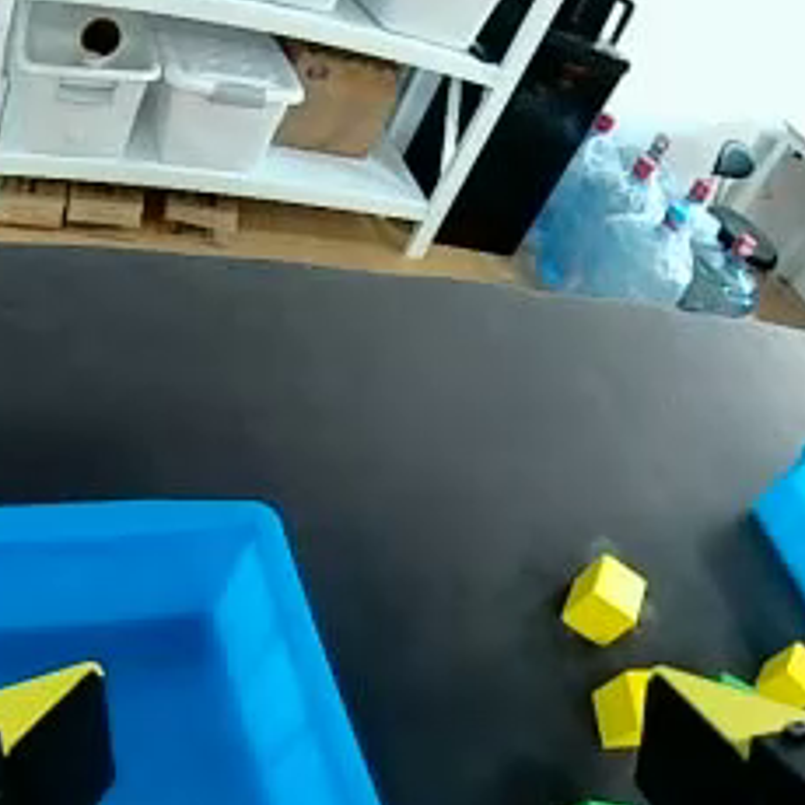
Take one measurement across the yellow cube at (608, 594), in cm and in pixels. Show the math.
Actual span: about 4.4 cm
Endpoints: (586, 639), (624, 563)
Span in pixels = sqrt((624 - 586)^2 + (639 - 563)^2) = 85 px
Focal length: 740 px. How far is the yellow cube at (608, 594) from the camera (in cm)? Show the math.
Distance = focal length * actual span / span in pixels = 740 * 4.4 / 85 = 38.3 cm
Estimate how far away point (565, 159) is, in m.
1.868
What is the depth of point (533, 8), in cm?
145.0
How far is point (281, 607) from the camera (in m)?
0.238
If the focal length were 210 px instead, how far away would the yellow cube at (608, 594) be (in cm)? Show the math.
Distance = focal length * actual span / span in pixels = 210 * 4.4 / 85 = 10.9 cm
